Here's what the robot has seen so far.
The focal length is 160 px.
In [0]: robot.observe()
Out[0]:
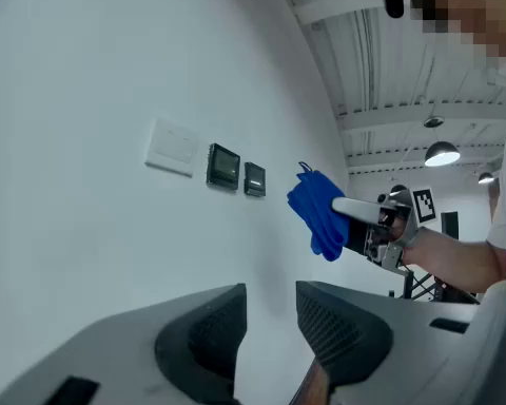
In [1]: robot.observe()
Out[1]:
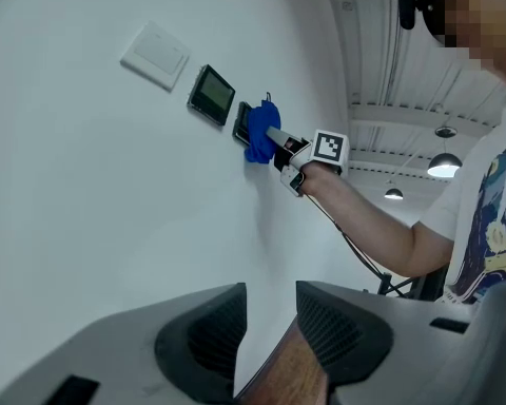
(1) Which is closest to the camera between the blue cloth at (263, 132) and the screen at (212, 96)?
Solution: The screen
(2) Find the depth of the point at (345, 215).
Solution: 27.5 centimetres
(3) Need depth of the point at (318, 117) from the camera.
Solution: 91.5 centimetres
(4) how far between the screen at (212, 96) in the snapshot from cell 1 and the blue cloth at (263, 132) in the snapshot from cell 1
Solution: 14.8 centimetres
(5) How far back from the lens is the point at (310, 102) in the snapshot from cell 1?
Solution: 73.8 centimetres
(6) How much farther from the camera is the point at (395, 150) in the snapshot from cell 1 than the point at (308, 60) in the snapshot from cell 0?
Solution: 172.4 centimetres
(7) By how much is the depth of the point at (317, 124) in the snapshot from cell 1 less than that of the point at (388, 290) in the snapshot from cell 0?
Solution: 188.4 centimetres
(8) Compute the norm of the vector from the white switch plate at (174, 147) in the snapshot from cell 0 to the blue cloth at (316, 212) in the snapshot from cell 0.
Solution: 26.1 centimetres
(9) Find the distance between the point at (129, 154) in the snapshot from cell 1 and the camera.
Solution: 18.7 centimetres
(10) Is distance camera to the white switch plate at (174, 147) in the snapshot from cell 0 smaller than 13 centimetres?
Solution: No
